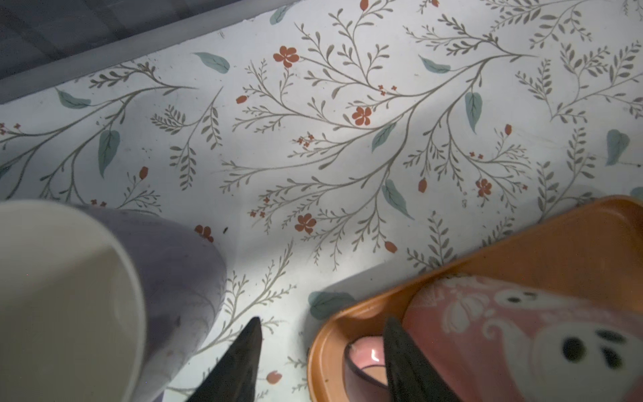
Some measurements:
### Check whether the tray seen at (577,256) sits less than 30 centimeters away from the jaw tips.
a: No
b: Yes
b

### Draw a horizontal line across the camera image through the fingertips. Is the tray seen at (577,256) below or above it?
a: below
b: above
b

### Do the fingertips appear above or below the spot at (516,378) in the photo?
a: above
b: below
a

